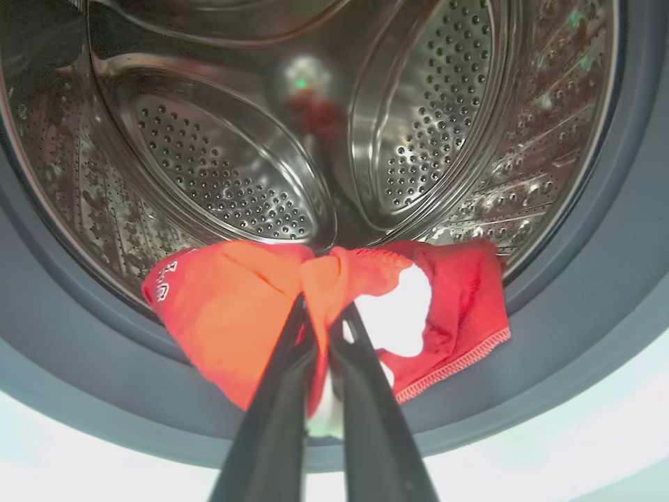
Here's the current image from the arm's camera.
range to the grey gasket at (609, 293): 0.15 m
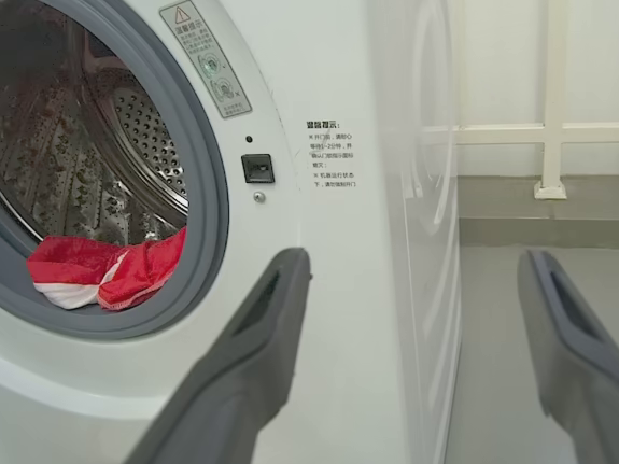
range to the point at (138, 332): 0.50 m
